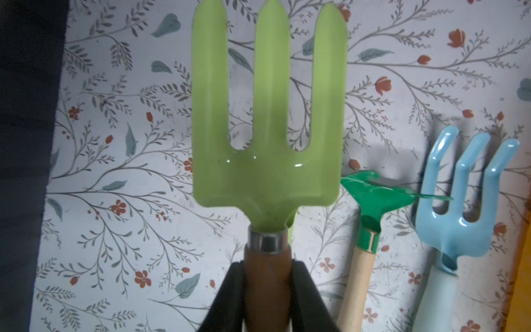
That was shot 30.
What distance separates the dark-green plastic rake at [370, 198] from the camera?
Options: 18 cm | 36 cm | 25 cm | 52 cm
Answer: 18 cm
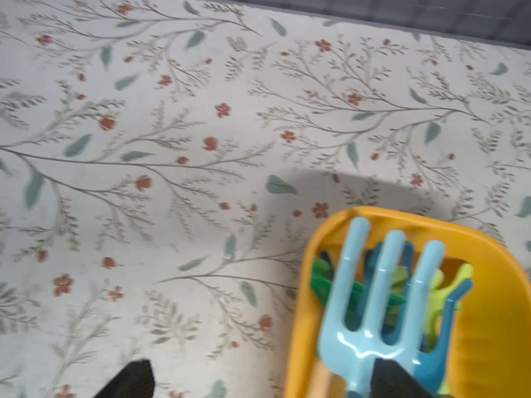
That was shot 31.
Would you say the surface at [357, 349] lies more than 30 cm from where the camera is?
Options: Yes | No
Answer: No
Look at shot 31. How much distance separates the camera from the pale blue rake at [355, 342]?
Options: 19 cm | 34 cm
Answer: 19 cm
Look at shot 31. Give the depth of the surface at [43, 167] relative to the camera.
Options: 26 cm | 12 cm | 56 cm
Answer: 26 cm
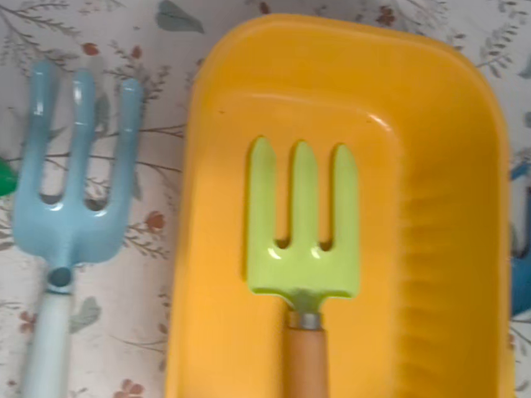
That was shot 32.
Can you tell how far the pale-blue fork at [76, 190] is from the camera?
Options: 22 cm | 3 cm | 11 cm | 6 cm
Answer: 22 cm
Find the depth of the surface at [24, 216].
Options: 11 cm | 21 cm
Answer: 21 cm
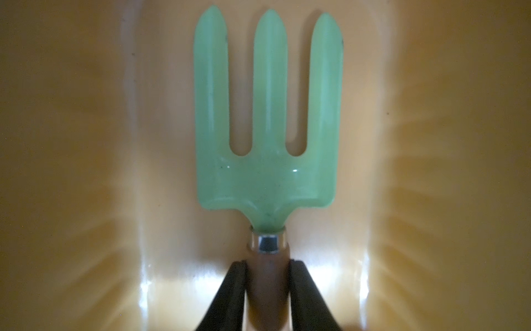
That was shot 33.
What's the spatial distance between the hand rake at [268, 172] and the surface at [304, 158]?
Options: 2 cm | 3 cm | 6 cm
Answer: 2 cm
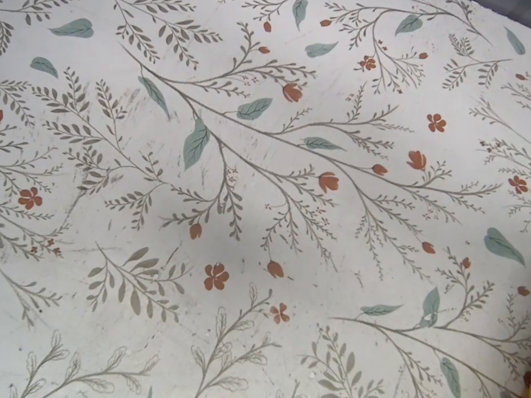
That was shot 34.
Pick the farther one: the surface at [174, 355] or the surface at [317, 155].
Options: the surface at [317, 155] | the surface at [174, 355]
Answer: the surface at [317, 155]
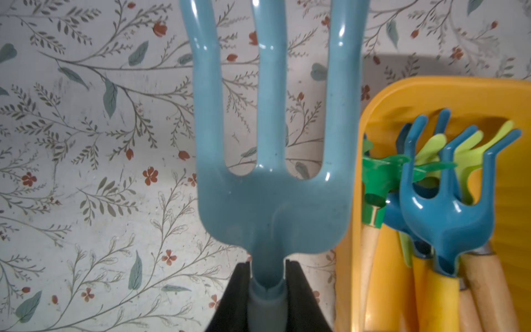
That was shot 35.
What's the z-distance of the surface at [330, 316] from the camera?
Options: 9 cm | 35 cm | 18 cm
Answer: 18 cm
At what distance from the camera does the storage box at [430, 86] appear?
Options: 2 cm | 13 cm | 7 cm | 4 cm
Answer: 13 cm
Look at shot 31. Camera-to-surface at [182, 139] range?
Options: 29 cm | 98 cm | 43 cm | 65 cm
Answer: 29 cm
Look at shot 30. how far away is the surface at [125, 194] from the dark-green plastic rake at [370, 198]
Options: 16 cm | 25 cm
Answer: 25 cm
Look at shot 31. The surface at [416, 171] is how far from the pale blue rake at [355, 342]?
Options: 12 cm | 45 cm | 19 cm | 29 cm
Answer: 19 cm
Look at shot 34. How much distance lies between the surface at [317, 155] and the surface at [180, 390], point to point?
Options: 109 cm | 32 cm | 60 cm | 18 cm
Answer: 18 cm
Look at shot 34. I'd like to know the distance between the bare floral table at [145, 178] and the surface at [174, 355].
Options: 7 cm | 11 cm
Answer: 11 cm
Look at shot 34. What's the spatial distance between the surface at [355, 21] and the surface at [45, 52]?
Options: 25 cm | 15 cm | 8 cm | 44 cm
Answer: 25 cm
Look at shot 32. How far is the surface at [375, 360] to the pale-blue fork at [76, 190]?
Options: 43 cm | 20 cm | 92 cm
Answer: 20 cm
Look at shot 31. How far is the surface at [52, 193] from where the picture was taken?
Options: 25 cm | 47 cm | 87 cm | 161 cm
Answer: 25 cm
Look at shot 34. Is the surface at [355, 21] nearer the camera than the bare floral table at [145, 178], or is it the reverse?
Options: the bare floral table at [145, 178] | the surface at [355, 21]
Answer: the bare floral table at [145, 178]
